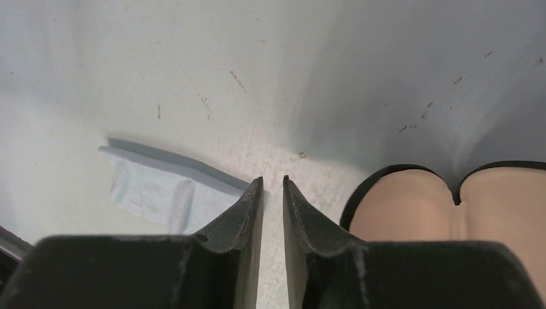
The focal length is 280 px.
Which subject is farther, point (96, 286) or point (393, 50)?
point (393, 50)

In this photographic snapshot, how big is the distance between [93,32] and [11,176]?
216 millimetres

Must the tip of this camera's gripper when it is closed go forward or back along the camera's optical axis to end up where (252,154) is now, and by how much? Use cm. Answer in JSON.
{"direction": "forward", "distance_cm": 2.9}

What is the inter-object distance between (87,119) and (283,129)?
0.545ft

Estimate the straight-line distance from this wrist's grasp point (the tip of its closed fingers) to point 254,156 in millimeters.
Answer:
35

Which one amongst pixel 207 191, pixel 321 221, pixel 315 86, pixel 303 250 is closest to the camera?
pixel 303 250

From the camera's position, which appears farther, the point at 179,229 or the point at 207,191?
the point at 179,229

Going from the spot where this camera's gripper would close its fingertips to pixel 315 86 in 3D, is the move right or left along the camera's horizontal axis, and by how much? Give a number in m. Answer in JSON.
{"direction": "right", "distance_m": 0.023}

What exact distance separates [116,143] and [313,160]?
6.24 inches

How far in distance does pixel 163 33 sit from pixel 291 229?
148mm

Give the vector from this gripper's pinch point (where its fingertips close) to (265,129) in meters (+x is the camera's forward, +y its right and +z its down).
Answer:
(0.019, -0.004, -0.032)

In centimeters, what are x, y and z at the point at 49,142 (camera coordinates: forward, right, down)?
(24.9, -20.5, -1.1)

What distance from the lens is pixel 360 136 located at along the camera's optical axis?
0.150 m

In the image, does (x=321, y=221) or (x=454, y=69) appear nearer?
(x=321, y=221)

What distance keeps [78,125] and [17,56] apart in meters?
0.072

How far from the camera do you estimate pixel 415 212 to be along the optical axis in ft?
0.442

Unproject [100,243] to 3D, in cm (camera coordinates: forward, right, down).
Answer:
(3.3, -2.1, 1.1)

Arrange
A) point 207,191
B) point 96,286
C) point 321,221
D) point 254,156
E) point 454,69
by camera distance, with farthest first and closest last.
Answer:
1. point 207,191
2. point 254,156
3. point 454,69
4. point 321,221
5. point 96,286

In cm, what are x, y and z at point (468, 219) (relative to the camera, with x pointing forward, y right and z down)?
(13.3, 9.3, 3.2)

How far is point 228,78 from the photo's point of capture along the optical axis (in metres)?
0.165

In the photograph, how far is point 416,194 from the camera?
13.3 cm

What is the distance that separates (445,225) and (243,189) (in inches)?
4.72

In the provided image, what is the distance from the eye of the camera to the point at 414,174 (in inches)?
5.25

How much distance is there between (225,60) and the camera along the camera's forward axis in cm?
16.2

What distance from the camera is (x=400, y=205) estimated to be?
5.30 inches

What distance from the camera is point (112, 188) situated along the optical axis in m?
0.240

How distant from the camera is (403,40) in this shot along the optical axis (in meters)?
0.128
